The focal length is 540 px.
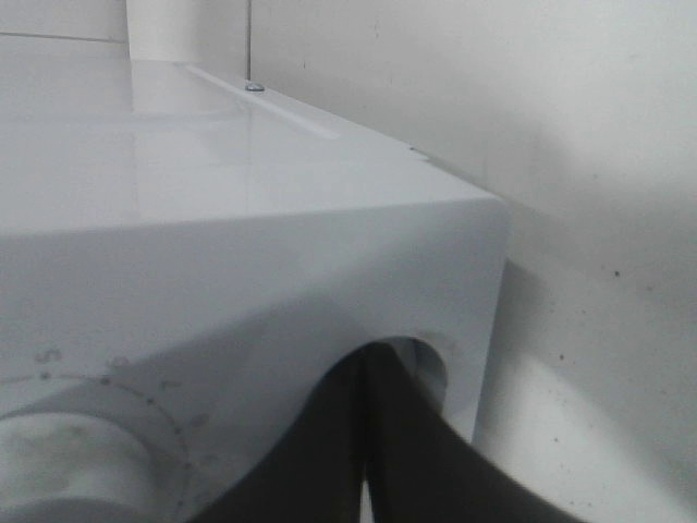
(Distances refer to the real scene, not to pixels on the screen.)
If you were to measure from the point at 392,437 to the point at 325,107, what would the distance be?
0.182 meters

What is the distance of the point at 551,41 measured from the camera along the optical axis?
12.6 cm

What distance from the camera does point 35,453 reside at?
0.242ft

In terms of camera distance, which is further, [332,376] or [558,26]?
[558,26]

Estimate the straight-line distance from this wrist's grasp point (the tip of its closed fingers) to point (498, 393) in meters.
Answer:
0.045

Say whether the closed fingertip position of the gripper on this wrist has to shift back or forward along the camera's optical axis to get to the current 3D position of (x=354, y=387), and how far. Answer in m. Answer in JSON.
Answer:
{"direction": "back", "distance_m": 0.020}

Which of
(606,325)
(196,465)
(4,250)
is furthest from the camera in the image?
(606,325)

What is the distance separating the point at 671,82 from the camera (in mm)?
101

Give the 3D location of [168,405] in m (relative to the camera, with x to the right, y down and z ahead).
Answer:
(-0.029, 0.026, 0.088)

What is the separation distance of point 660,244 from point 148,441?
97mm

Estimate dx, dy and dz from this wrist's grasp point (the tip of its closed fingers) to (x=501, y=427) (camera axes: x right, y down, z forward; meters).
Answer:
(0.039, 0.016, 0.020)

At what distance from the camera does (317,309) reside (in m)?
0.098

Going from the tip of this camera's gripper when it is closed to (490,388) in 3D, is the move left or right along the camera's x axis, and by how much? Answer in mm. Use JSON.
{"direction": "right", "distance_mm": 37}

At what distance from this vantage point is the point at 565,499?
0.123 metres

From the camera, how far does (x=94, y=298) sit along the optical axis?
7.9 cm

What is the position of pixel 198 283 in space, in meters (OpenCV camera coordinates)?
(-0.024, 0.007, 0.086)

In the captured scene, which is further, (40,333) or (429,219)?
(429,219)

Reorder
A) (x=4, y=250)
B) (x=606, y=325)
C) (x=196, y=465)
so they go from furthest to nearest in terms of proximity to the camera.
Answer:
(x=606, y=325)
(x=196, y=465)
(x=4, y=250)

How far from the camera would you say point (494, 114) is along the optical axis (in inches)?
5.63

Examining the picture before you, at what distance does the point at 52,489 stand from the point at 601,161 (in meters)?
0.111

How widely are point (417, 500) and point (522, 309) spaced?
0.079m

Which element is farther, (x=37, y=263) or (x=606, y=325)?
(x=606, y=325)

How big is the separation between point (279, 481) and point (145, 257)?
0.123ft

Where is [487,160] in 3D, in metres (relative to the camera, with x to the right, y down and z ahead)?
(0.037, -0.022, 0.146)

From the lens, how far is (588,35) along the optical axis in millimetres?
117

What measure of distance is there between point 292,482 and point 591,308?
0.255 feet

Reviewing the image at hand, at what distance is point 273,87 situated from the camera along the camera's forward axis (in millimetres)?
302
